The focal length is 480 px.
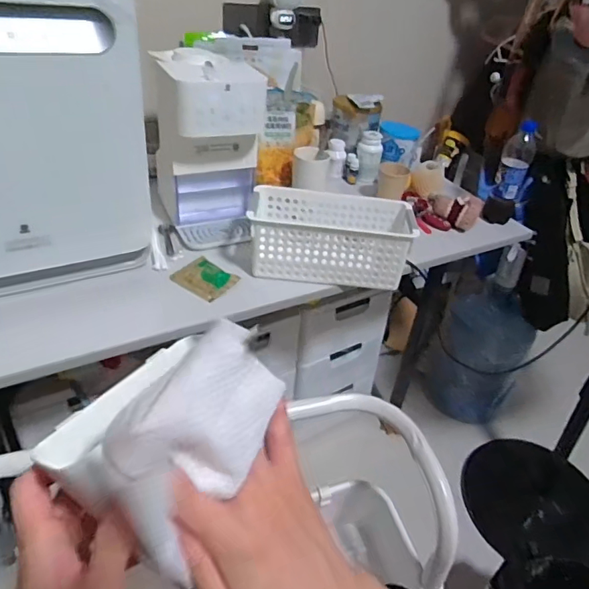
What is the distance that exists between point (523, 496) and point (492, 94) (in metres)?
1.081

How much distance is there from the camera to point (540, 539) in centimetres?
128.8

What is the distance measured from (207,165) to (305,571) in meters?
0.699

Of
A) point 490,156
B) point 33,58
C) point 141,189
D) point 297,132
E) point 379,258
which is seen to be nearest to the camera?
point 33,58

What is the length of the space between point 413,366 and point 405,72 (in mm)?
901

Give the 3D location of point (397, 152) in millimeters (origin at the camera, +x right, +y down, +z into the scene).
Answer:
(249, -342, 1114)

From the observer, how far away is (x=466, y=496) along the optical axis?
55.78 inches

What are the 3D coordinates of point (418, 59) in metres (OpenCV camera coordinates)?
(0.372, -0.706, 1.360)

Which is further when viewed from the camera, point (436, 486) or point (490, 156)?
point (490, 156)

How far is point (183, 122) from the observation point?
0.733 meters

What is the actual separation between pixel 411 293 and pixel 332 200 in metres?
0.556

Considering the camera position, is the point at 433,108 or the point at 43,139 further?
the point at 433,108

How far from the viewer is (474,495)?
1394mm

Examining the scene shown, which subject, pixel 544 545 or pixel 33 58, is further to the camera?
pixel 544 545

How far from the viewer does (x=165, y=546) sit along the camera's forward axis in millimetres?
258

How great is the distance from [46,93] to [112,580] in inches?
21.66

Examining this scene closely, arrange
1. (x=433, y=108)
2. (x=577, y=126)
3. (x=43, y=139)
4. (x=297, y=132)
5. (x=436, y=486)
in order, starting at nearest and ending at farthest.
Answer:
(x=436, y=486), (x=43, y=139), (x=297, y=132), (x=577, y=126), (x=433, y=108)

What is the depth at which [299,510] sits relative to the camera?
29.2 centimetres

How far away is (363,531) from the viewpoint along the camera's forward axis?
1.791ft

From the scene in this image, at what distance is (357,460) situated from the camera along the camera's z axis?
1203 mm

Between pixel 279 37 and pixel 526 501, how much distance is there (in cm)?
134.5

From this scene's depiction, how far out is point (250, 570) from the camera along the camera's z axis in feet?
0.861

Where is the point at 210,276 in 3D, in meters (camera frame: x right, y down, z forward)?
(-0.134, -0.032, 0.791)
